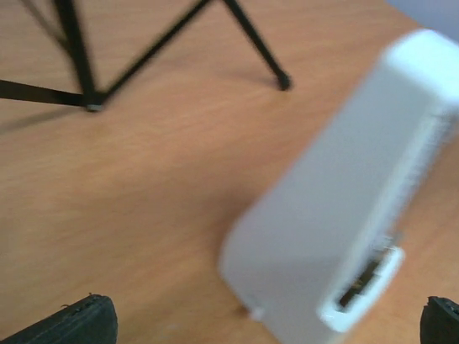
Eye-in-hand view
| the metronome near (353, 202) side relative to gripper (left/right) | right |
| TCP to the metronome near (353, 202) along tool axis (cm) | 5.6 |
